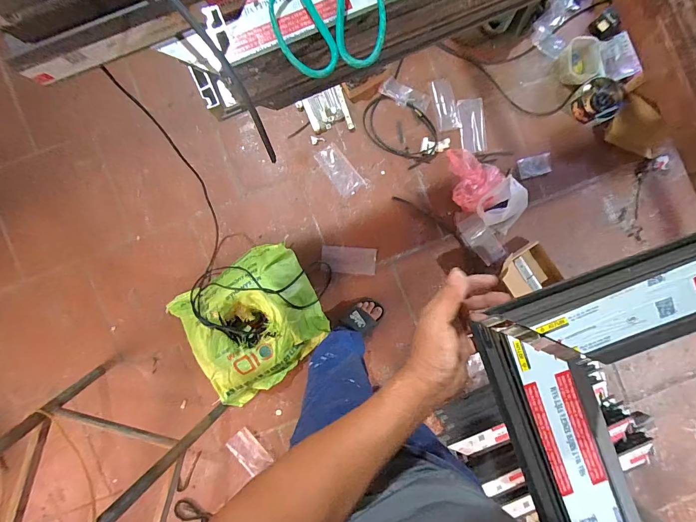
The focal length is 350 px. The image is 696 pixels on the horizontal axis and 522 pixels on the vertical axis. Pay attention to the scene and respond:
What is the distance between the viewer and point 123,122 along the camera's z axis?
48.22 inches

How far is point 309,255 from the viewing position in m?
1.207

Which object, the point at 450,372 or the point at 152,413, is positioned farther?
the point at 152,413

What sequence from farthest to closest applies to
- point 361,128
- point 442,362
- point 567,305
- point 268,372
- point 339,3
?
1. point 361,128
2. point 268,372
3. point 567,305
4. point 442,362
5. point 339,3

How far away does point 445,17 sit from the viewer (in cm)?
36.3

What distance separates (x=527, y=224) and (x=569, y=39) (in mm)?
656

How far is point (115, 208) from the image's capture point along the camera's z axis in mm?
1240

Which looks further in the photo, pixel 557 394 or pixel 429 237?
pixel 429 237

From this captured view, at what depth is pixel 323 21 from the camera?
305 millimetres

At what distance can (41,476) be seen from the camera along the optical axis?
1040mm

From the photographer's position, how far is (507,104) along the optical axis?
4.010ft

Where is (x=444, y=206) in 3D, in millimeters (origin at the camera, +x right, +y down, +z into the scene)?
(340, -192, 1224)

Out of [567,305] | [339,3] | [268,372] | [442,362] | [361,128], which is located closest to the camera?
[339,3]

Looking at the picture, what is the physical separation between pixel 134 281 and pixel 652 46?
1.398 metres

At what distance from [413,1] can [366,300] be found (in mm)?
980

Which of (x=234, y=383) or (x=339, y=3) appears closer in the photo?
(x=339, y=3)

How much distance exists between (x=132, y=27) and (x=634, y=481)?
1870mm

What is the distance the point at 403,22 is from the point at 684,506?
1873 mm

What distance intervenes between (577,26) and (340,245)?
1113 millimetres

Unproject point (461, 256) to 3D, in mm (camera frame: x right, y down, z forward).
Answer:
(399, -15, 1230)

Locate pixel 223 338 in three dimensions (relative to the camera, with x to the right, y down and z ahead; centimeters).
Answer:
(-39.4, 24.6, 110.2)

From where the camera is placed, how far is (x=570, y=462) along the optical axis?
35.8 centimetres

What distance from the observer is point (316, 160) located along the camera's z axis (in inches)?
48.49
